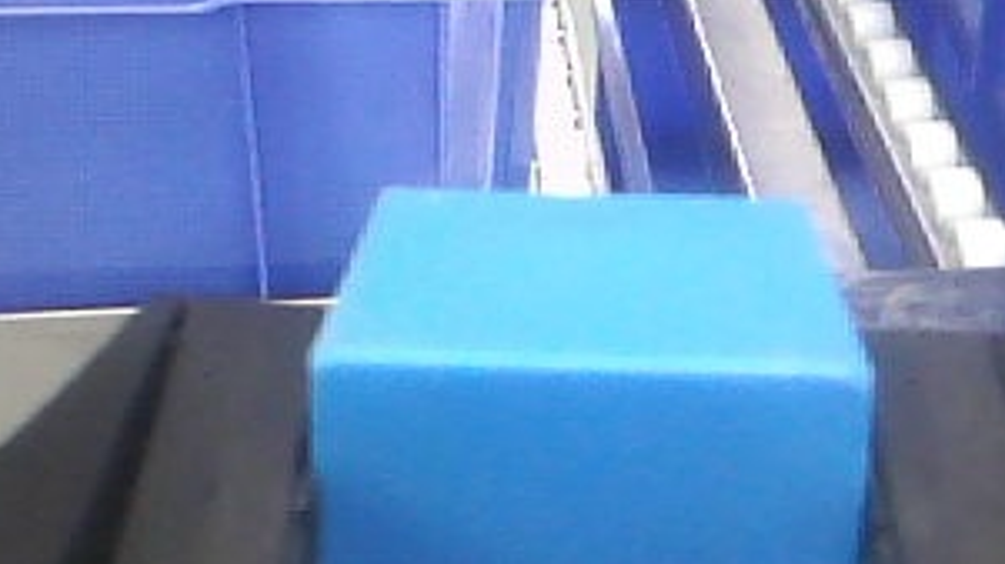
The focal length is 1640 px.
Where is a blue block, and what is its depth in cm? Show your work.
Position in the image: (589, 405)
Endpoints: (325, 514), (859, 526)
Size in pixels = sqrt((859 - 325)^2 + (526 - 514)^2) = 534 px
True size ≈ 3.2 cm
Distance from the camera = focal length * true size / size in pixels = 1640 * 3.2 / 534 = 9.8 cm
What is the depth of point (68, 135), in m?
0.56
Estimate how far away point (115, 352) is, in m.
0.11
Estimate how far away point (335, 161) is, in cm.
58.5
